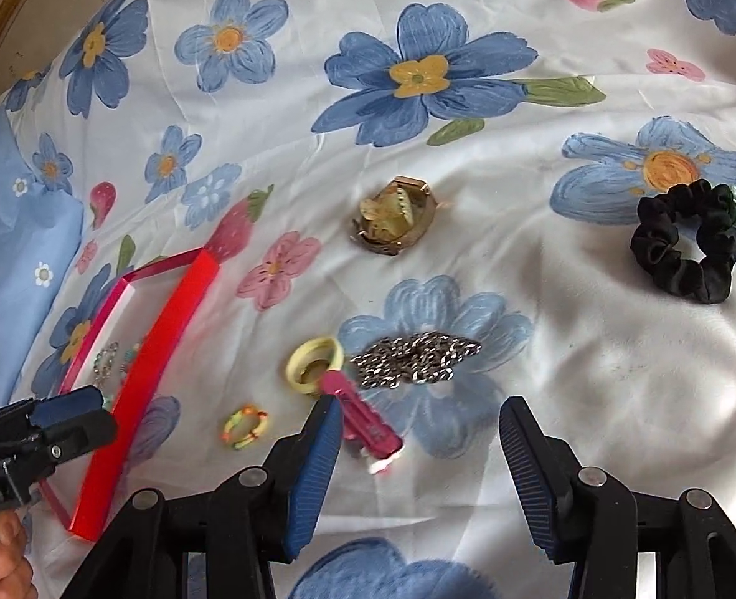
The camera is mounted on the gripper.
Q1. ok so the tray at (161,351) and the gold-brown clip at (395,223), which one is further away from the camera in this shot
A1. The tray, it's more distant.

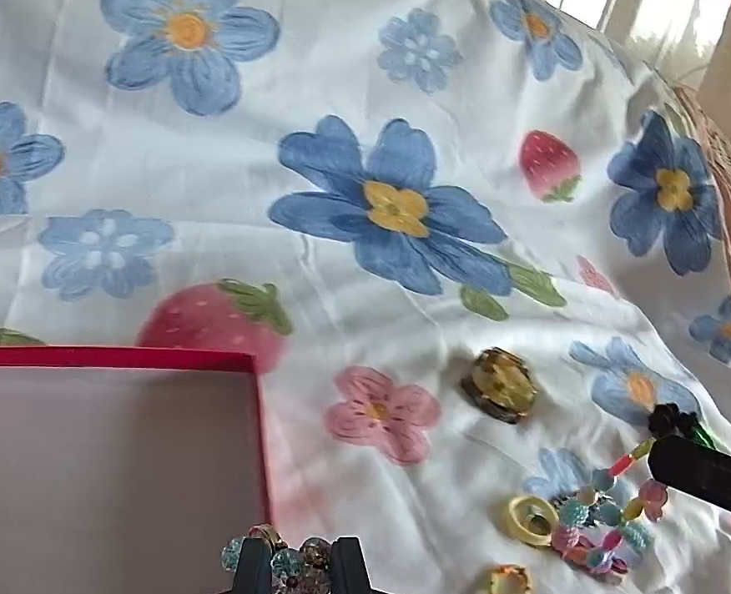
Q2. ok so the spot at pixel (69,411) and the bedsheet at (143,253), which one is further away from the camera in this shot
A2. The bedsheet at (143,253), it's more distant.

